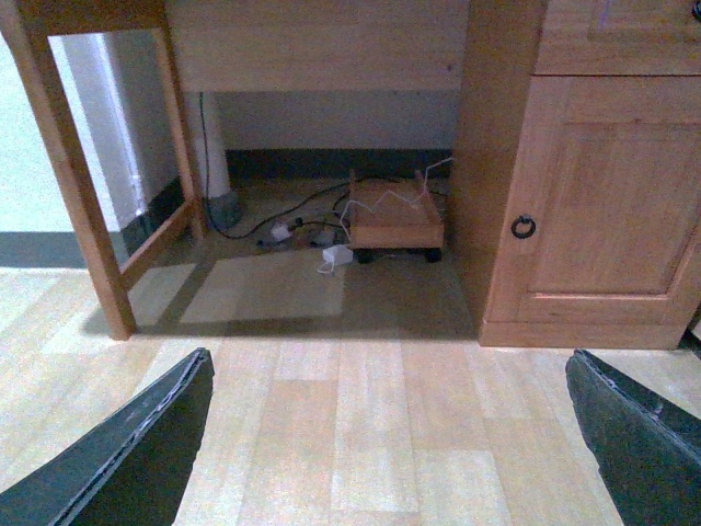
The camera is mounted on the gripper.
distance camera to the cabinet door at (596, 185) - 731 millimeters
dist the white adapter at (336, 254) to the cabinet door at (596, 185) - 668 millimeters
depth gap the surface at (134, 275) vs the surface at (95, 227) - 151 millimeters
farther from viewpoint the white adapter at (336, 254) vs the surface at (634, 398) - the white adapter at (336, 254)
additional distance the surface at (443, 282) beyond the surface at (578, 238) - 349 millimeters
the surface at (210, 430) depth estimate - 737 millimeters
